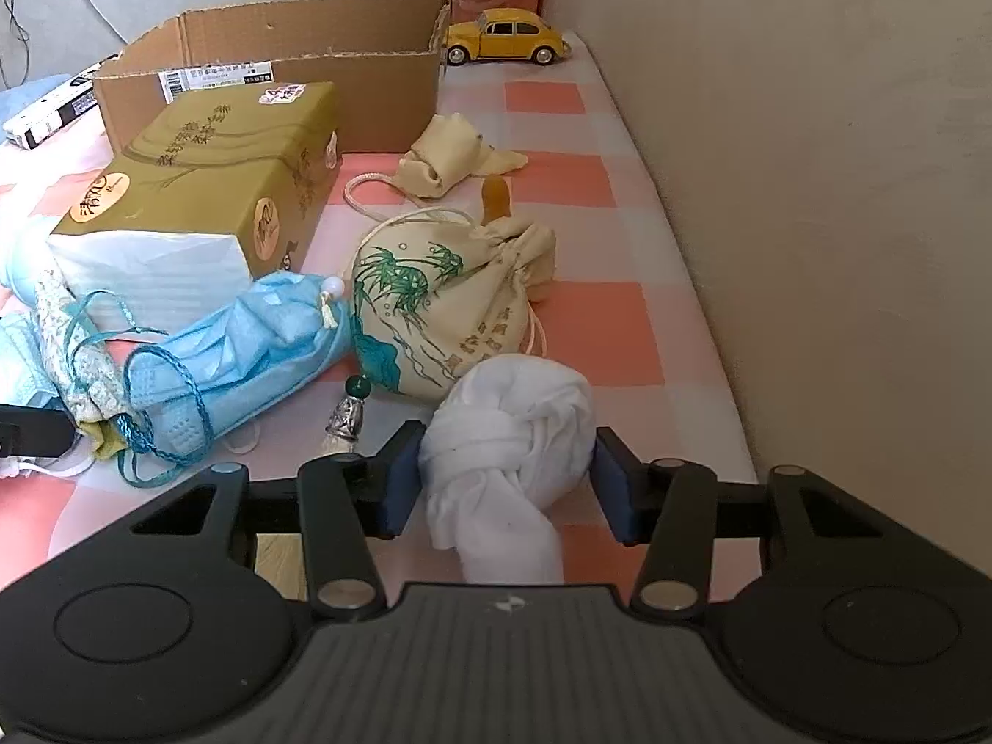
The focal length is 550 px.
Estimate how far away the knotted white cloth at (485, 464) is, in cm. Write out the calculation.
Actual size ≈ 3.9 cm
Endpoints: (420, 449), (575, 486)
Size in the image = √((575 − 420)² + (486 − 449)²) = 159 px
Distance from the camera = focal length × actual size / size in the image = 550 × 3.9 / 159 = 13.5 cm
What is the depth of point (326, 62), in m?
0.262
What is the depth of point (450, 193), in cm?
28.1
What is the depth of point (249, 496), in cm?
8.2
